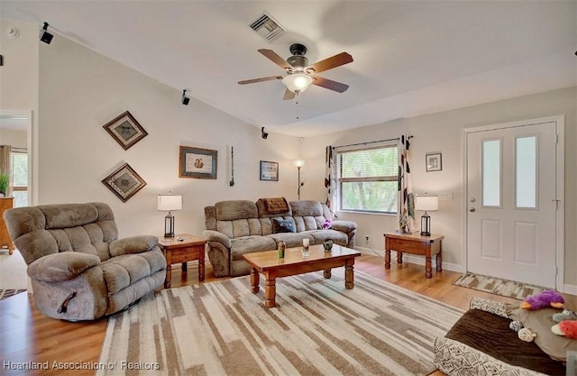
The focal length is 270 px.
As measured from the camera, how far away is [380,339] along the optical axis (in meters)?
2.12

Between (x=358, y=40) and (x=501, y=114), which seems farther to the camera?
(x=501, y=114)

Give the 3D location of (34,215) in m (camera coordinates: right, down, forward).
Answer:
(-2.37, 0.26, 2.49)

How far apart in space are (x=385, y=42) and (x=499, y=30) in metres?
0.91

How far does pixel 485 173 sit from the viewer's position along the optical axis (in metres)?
3.73

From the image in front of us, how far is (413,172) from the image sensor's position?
4.43 m

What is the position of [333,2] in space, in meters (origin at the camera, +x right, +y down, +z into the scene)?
(0.36, -1.50, 2.16)

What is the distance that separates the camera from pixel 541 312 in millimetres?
1650

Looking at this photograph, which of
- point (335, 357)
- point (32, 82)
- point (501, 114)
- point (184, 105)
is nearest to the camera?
point (335, 357)

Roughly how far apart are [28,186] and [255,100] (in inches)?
118

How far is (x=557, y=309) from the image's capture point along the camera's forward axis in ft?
5.44

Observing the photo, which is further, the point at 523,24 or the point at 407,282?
the point at 407,282

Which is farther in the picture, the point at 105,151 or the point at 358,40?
the point at 105,151

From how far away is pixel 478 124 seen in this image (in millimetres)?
3781

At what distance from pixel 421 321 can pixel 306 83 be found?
2.47 meters

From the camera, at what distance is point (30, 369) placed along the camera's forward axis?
177cm

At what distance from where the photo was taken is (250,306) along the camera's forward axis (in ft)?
8.89

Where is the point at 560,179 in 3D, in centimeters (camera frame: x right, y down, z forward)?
(323, -10, 316)

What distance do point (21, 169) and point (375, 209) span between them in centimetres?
731

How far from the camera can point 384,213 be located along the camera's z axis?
4844 mm

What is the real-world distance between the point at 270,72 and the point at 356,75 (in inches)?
41.3

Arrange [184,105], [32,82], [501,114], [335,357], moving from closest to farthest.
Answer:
[335,357], [32,82], [501,114], [184,105]

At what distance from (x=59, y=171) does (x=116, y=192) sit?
0.64 m
